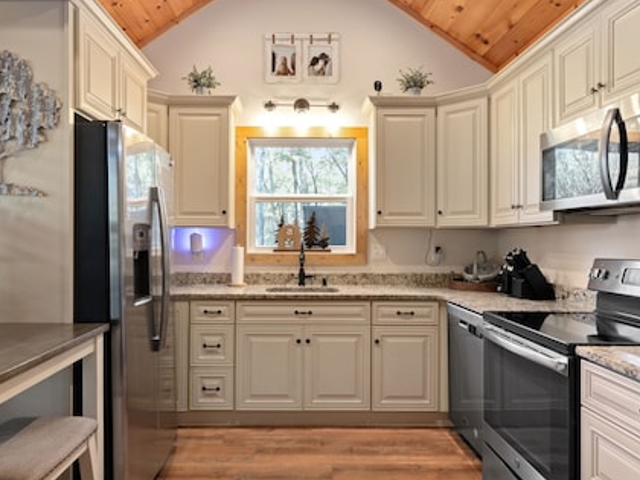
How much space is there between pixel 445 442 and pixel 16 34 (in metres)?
3.12

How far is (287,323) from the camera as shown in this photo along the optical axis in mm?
3281

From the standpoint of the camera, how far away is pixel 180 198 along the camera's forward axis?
3.57 metres

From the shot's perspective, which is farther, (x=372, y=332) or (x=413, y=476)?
(x=372, y=332)

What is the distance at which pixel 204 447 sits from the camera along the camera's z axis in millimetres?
2979

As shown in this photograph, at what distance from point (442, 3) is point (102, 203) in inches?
110

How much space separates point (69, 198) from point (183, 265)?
1.79 m

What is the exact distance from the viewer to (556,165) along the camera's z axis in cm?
259

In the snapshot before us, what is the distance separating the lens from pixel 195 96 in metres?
3.56

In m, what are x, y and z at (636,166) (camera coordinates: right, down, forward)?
(1.20, -0.28, 1.97)

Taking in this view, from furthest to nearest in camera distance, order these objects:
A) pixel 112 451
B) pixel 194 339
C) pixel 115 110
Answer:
pixel 194 339 > pixel 115 110 > pixel 112 451

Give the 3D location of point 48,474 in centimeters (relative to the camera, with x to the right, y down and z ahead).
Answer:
(-80, 69, 145)

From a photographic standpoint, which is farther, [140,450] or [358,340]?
[358,340]

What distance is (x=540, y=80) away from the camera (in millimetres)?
2836

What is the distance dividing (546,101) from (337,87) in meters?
1.68

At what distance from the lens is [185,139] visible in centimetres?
356

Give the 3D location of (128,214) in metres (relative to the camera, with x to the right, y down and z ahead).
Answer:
(-0.83, -0.11, 2.14)

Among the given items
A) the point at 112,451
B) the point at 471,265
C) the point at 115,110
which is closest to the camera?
the point at 112,451

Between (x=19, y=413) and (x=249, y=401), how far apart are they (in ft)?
5.02

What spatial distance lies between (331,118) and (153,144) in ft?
5.95

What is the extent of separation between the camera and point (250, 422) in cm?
331

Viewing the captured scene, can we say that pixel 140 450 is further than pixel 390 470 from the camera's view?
No

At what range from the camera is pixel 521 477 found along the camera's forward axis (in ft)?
6.94
